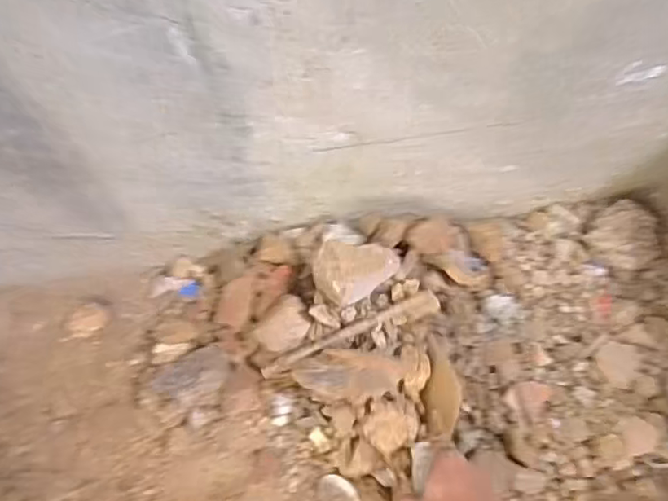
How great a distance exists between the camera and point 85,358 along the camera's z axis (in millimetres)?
722

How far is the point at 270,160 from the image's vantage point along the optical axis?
21.12 inches

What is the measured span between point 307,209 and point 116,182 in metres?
0.188

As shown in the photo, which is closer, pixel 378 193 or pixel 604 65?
pixel 604 65

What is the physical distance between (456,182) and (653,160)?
23.0cm

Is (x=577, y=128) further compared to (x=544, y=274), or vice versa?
(x=544, y=274)

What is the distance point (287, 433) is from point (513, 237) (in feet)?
1.125

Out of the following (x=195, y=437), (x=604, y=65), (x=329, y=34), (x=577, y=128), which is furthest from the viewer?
(x=195, y=437)

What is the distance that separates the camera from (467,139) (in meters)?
0.548

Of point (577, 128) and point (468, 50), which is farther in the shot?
point (577, 128)

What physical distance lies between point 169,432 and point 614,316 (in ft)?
1.667

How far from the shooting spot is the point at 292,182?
573 millimetres

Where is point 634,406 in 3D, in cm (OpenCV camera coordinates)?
(31.0, 16.1, 58.4)

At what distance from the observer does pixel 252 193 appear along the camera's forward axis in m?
0.579

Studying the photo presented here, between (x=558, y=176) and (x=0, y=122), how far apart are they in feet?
1.763

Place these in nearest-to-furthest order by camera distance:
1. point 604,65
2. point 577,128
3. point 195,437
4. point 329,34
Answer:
point 329,34 < point 604,65 < point 577,128 < point 195,437

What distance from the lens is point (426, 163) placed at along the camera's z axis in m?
0.573

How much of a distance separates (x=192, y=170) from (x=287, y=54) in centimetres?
15.6

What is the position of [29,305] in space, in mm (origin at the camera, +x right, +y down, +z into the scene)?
(-370, 68, 723)

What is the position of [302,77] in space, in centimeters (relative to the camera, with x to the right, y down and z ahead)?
(-2.3, -13.2, 45.0)

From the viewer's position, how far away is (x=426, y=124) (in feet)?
1.710

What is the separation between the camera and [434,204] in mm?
633

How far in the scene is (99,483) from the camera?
0.659 metres
